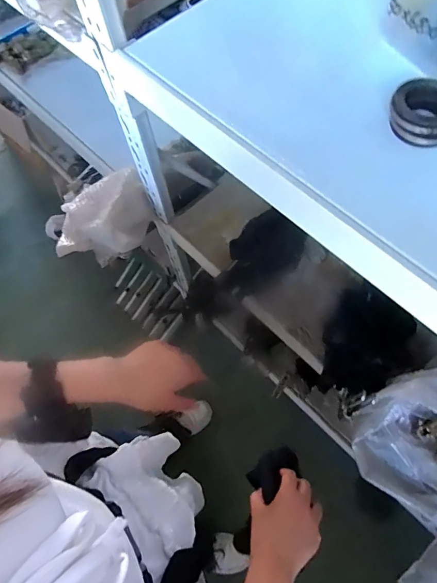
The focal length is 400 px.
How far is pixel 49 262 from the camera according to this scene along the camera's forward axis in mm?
1742

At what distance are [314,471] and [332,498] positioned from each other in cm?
8.8

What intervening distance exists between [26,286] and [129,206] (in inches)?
46.86

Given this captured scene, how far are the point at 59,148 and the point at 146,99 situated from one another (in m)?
0.968

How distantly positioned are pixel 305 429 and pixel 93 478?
3.148 feet

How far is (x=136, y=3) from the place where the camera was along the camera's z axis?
487 millimetres

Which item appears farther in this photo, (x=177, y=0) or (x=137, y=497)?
(x=177, y=0)

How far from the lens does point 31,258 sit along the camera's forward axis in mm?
1755

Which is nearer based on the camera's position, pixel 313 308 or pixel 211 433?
pixel 313 308

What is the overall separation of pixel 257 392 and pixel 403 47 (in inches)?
40.09

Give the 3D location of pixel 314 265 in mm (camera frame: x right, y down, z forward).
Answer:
(179, -49, 731)

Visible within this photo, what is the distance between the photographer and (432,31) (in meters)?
0.363

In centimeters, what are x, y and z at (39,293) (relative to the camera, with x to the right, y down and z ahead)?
(-75.9, 0.6, 169.6)

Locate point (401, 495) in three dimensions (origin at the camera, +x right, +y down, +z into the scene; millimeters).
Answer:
(267, 298, 580)

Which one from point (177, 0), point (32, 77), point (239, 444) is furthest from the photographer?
point (239, 444)

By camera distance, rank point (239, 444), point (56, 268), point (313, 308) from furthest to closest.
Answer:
point (56, 268) > point (239, 444) > point (313, 308)

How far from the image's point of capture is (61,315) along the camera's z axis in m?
1.650

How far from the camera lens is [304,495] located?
1.619 feet

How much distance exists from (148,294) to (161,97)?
1.065 metres

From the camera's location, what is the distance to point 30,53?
1.010 m

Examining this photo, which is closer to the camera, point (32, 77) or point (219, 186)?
point (219, 186)

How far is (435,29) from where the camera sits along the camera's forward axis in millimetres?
361

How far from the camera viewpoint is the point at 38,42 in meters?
1.015
